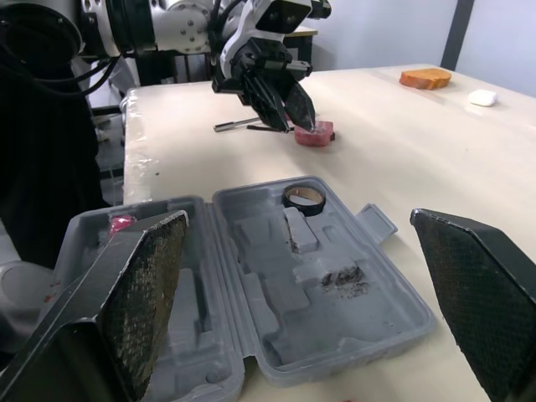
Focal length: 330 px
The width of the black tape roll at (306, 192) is 0.044 metres.
